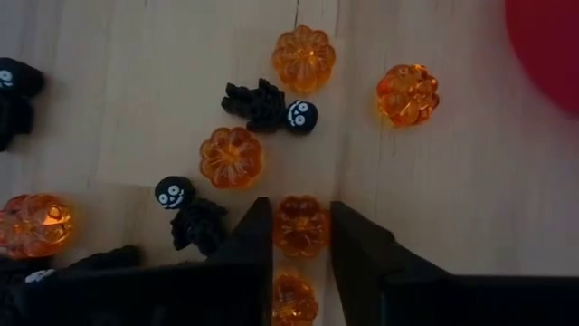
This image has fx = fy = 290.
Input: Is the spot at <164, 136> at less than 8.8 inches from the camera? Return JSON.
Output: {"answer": true}
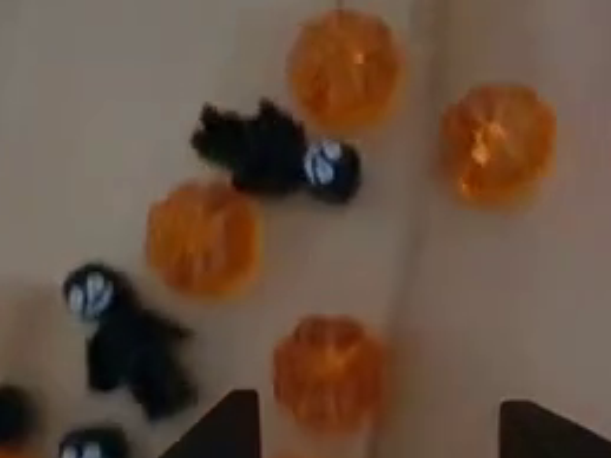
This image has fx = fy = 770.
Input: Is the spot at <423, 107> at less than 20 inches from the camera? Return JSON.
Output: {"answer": true}
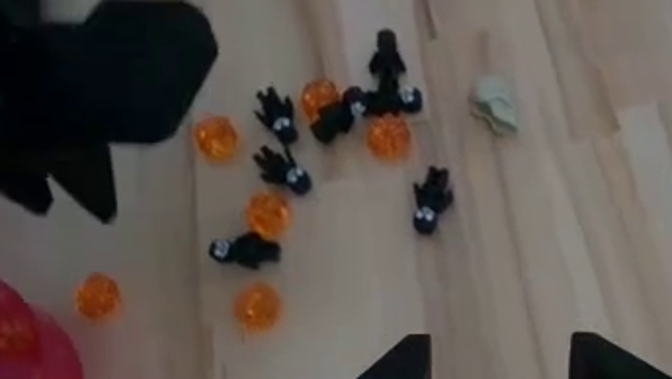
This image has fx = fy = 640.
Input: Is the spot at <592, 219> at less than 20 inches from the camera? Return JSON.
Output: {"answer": true}
